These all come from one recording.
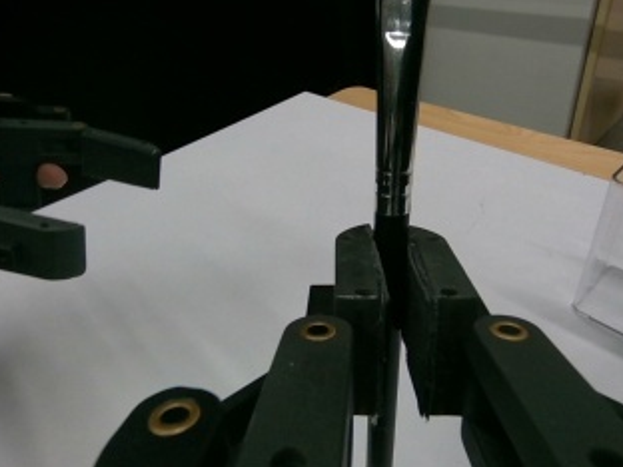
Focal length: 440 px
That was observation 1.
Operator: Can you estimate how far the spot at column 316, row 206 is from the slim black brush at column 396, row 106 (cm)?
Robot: The distance is about 33.1 centimeters.
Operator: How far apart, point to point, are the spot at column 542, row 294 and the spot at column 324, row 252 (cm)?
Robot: Roughly 16.6 centimeters.
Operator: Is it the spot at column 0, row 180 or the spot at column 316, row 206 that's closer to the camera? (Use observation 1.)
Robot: The spot at column 0, row 180 is closest.
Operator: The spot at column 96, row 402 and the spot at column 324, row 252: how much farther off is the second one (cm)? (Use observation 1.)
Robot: Roughly 7.8 centimeters farther from the camera.
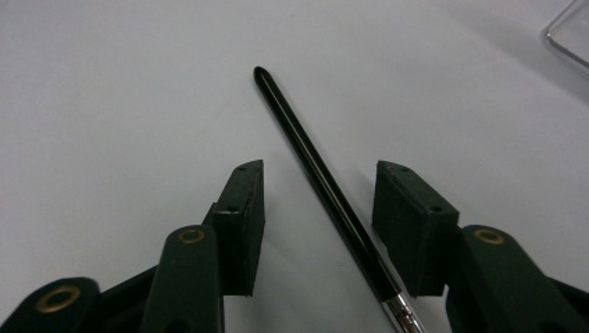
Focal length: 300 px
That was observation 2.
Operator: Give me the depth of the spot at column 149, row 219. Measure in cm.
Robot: Approximately 11.0 centimeters.
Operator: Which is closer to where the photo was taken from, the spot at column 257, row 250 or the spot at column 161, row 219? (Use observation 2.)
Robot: the spot at column 257, row 250
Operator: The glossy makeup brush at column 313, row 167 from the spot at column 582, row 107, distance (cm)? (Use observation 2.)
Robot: Close to 11.7 centimeters.
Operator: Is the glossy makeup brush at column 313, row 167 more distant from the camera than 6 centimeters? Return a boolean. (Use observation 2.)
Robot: True
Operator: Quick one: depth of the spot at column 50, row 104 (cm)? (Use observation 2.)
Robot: Close to 12.8 centimeters.
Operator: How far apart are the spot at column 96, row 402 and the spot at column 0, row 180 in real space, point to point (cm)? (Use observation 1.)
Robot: Roughly 14.2 centimeters.
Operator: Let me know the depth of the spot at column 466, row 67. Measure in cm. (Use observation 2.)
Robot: Roughly 13.4 centimeters.
